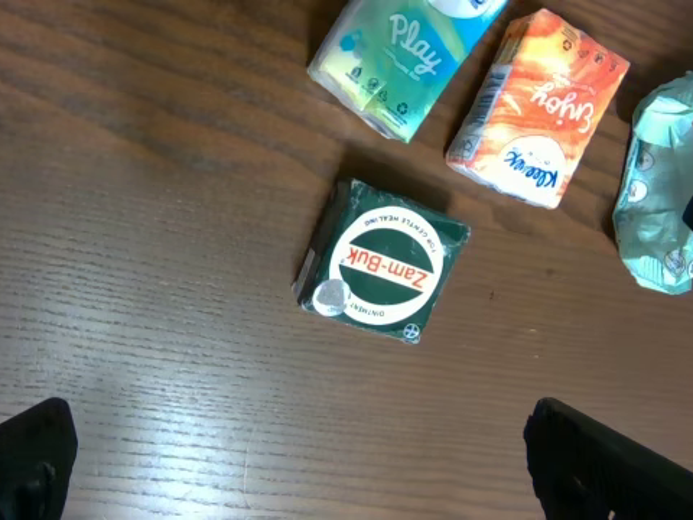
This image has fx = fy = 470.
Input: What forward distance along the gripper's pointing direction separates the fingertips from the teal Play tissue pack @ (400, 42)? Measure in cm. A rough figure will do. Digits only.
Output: 13
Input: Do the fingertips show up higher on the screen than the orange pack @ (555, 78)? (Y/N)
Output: N
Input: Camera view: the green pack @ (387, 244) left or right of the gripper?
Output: right
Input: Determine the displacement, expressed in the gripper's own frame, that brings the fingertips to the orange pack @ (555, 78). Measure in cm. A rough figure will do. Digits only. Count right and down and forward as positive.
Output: [11, -5, 15]
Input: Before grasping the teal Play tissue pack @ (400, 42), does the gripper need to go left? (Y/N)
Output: N
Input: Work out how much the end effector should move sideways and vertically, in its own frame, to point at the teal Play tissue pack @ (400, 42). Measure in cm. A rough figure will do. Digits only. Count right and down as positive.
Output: [4, -7]
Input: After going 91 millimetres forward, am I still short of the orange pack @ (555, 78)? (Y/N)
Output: Y
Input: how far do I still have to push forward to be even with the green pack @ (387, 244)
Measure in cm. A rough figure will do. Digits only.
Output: 12
